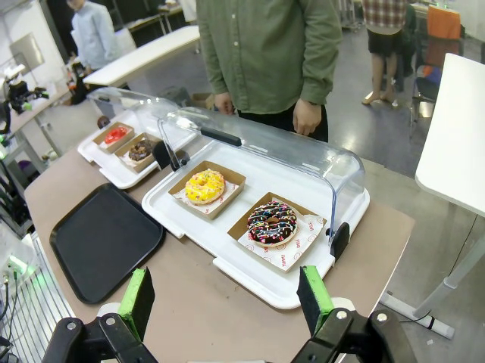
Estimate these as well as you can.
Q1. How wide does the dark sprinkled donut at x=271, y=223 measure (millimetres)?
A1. 90

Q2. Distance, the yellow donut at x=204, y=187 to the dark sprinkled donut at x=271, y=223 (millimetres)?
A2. 189

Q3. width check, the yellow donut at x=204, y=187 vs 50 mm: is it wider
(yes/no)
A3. Yes

